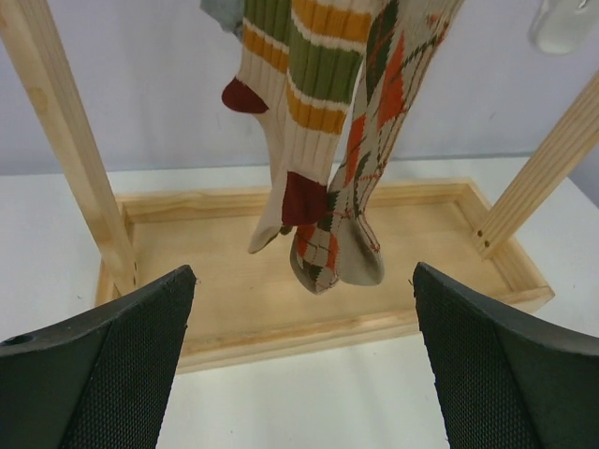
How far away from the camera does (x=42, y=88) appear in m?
0.23

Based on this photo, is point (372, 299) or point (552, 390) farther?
point (372, 299)

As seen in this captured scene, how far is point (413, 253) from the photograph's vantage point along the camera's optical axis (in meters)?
0.56

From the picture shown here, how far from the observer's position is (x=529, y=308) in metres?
0.50

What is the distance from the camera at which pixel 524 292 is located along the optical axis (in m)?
0.48

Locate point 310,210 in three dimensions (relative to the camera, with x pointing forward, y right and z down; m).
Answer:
(0.271, 0.004, -0.011)

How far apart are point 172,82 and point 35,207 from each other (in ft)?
0.87

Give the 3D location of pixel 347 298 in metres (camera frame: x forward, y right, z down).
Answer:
(0.491, 0.058, 0.097)

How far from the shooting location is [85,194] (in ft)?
1.00

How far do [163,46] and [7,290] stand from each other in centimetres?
35.9

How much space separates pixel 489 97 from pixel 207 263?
59.7 cm

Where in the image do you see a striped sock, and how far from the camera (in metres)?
(304,89), 0.232 metres

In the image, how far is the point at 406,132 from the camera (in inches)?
27.65

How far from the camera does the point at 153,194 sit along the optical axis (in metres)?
0.50

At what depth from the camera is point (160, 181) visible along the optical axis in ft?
1.94

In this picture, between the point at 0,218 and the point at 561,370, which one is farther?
the point at 0,218

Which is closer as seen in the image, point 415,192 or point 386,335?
point 386,335

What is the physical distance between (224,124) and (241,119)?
30 millimetres

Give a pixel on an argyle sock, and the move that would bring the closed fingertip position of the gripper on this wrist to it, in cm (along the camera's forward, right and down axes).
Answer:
[360,200], offset (8.2, 3.7, -3.5)
